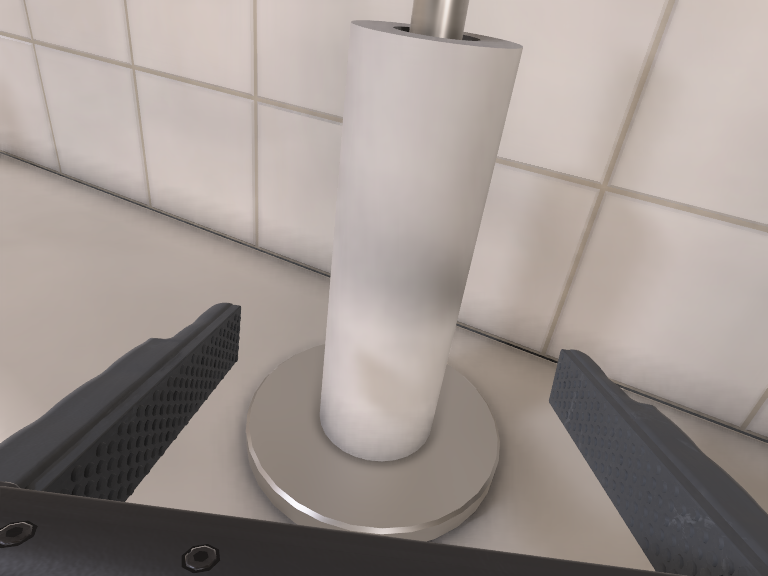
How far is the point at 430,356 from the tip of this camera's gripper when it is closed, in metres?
0.07

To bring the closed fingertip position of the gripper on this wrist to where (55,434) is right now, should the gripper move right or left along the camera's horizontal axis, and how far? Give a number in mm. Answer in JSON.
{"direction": "left", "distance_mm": 73}

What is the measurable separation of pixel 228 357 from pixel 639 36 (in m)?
0.31

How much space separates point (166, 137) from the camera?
535 mm

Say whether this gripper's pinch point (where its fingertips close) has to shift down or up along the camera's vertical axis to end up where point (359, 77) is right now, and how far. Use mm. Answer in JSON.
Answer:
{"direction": "up", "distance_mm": 113}

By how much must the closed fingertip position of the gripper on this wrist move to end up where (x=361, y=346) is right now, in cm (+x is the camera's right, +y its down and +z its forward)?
(-1.7, 0.3, 5.7)

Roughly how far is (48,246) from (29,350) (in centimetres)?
16.7

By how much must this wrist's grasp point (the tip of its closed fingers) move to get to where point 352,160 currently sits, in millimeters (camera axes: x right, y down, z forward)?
(-19, -83, 18)

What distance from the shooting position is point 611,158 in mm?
353

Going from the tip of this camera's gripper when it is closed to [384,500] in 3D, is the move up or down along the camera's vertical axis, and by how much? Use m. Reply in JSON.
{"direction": "down", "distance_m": 0.091}

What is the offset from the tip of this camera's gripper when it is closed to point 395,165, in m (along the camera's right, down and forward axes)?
(-0.001, -0.078, 0.005)

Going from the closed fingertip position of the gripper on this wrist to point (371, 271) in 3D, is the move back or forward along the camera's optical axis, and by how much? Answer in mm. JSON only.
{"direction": "forward", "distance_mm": 33}

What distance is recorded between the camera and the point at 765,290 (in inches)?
13.49

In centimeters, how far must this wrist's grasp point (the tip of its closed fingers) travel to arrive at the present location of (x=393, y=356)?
5.6

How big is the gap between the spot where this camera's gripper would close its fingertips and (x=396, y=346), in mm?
52

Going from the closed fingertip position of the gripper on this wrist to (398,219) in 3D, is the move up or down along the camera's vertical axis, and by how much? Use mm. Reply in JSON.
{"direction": "up", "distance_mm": 57}

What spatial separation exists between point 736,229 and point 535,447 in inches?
7.77

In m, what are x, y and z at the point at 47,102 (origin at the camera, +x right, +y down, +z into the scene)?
(-0.397, -0.219, 0.598)

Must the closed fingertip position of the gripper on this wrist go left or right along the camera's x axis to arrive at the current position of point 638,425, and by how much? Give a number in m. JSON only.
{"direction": "right", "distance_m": 0.067}

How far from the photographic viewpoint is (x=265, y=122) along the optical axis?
0.47 meters
